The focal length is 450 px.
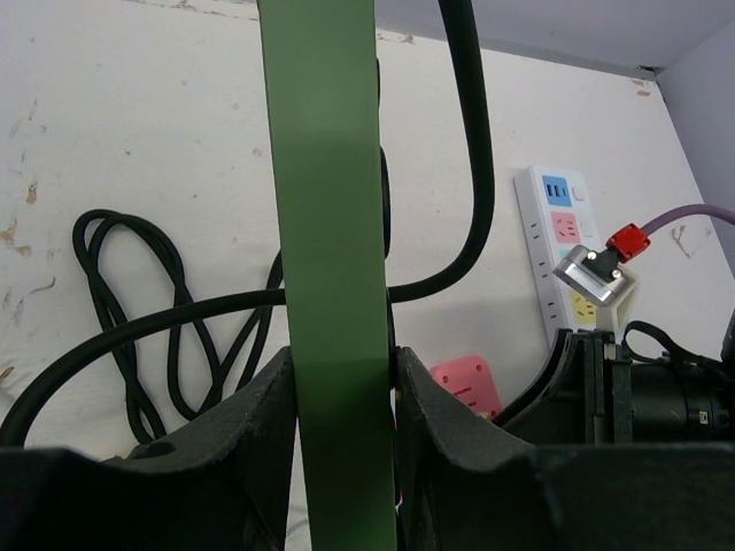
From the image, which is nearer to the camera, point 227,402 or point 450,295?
point 227,402

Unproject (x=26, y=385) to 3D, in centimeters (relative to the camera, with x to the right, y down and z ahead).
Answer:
(-21.2, 6.4, 26.9)

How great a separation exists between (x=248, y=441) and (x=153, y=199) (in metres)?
0.304

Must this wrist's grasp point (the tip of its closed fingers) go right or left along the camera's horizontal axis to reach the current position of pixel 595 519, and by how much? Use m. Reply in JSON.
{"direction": "right", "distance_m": 0.024}

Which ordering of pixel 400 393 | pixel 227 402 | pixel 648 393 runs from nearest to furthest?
pixel 227 402 → pixel 400 393 → pixel 648 393

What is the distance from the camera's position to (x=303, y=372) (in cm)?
12.4

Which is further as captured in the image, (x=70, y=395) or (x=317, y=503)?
(x=70, y=395)

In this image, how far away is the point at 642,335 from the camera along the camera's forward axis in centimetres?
50.5

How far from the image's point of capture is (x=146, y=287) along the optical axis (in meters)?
0.313

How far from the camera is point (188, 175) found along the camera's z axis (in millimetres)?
350

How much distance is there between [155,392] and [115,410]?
0.025 m

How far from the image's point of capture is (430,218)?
1.416 feet

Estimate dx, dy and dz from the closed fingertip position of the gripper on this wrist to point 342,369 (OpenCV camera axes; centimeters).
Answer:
(-0.1, 0.1, -2.3)

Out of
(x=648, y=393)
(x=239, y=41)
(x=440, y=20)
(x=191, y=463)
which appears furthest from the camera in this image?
(x=440, y=20)

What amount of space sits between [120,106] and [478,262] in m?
0.336

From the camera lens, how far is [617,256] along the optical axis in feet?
0.955

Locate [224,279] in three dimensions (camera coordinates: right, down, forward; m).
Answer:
(-0.113, 0.000, 0.337)

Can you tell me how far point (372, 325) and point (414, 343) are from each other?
265mm

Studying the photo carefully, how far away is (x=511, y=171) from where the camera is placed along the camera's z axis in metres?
0.498

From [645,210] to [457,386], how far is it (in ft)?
1.300

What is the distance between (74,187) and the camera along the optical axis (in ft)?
1.030

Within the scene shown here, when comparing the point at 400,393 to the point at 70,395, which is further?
the point at 70,395

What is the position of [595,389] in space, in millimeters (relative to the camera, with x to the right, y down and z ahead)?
(130, 65, 262)

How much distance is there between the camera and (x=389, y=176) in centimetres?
42.9

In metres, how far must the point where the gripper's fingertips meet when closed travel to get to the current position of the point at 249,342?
0.203

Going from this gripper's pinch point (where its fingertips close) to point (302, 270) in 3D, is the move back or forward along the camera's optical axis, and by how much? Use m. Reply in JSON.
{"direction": "back", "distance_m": 0.029}

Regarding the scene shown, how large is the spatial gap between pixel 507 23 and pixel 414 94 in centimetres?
20.7
